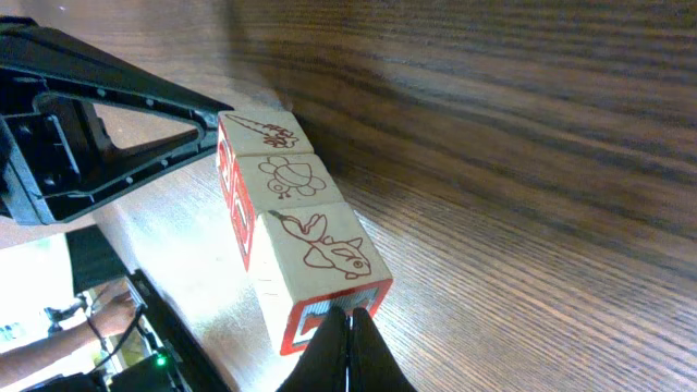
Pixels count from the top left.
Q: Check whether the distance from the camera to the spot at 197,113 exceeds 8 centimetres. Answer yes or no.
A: yes
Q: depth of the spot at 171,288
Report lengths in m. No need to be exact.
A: Somewhere near 0.42 metres.
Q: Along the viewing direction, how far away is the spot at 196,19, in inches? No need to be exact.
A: Estimated at 7 inches.
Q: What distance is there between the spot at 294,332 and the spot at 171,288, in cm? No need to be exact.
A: Looks like 39 centimetres.
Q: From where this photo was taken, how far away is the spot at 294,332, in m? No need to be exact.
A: I'd estimate 0.09 metres.
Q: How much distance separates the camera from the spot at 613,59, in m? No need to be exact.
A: Somewhere near 0.07 metres.
